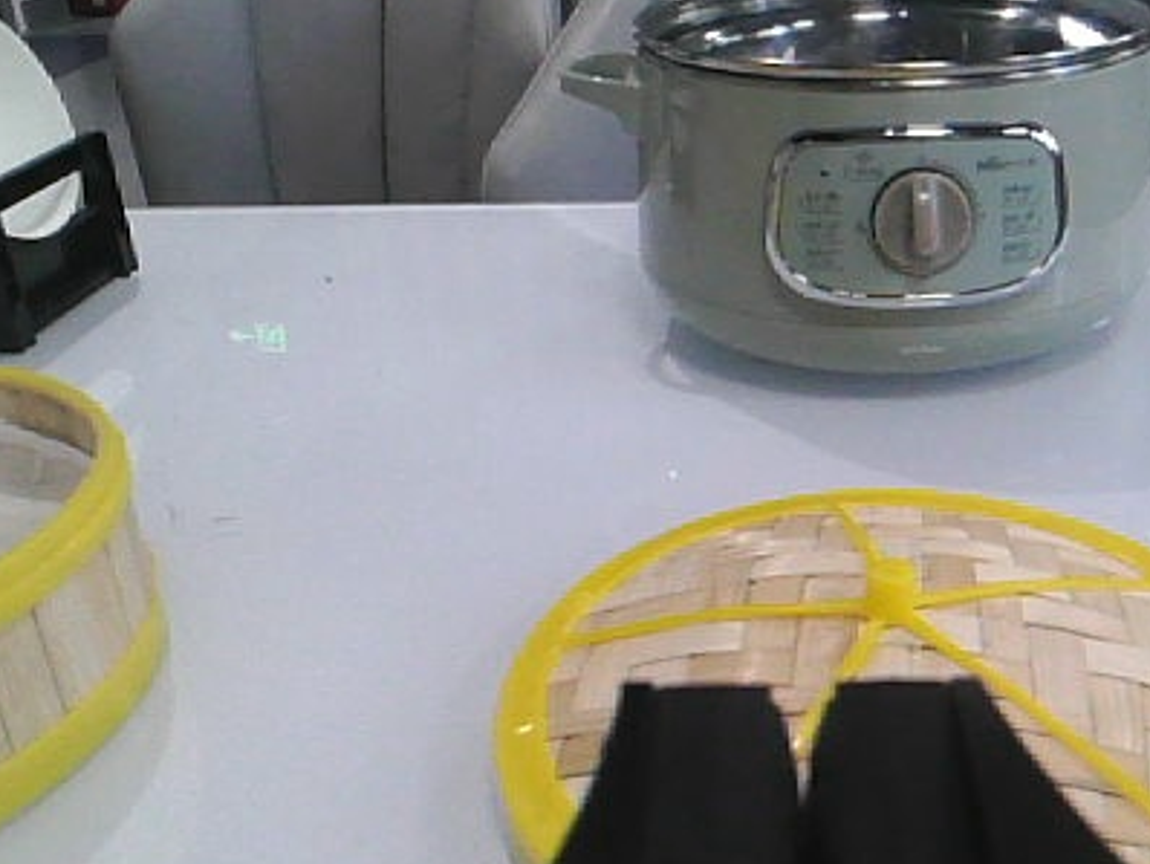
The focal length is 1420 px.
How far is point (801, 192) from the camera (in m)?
0.565
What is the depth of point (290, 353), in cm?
67.9
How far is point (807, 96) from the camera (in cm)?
55.7
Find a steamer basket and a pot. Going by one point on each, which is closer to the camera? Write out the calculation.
Steamer basket: at (24, 654), depth: about 38.5 cm
Pot: at (897, 134), depth: about 55.2 cm
Depths: 38.5 < 55.2
Closer to the camera: steamer basket
